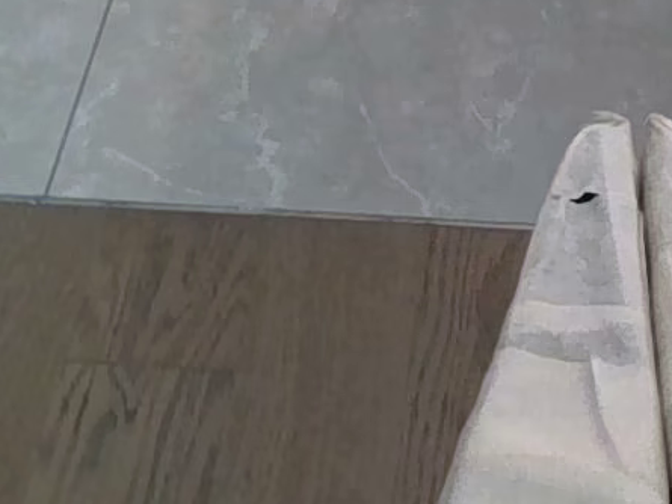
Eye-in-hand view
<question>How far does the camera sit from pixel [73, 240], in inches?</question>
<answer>33.4 in.</answer>
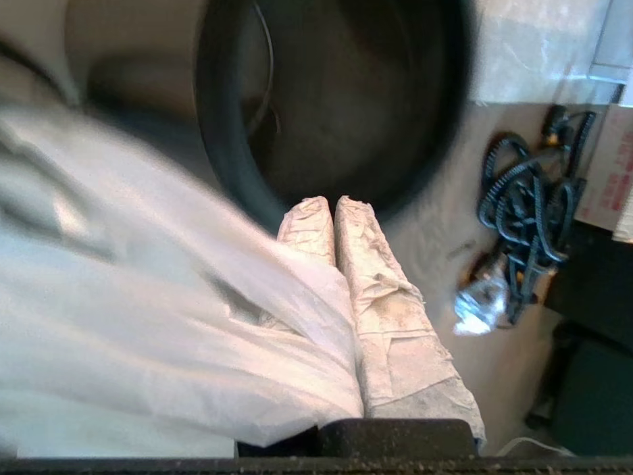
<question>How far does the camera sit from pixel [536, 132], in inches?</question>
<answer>37.8 in.</answer>
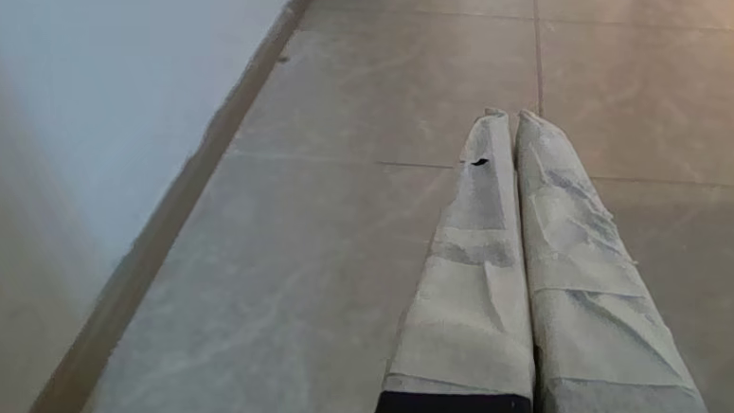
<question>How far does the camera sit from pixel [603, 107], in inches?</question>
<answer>50.0 in.</answer>
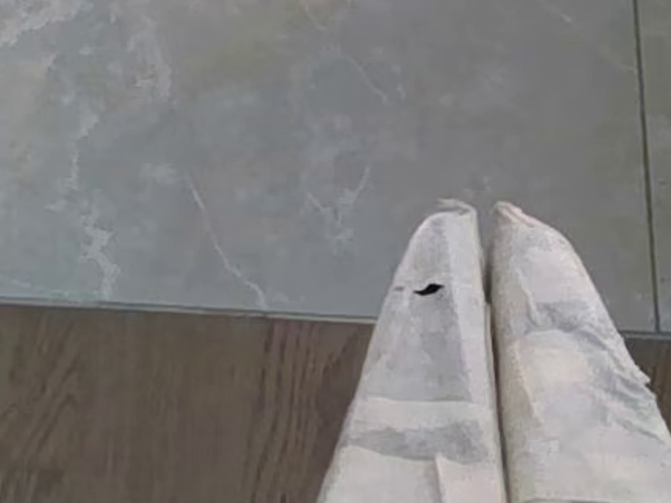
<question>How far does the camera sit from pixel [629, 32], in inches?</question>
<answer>36.8 in.</answer>
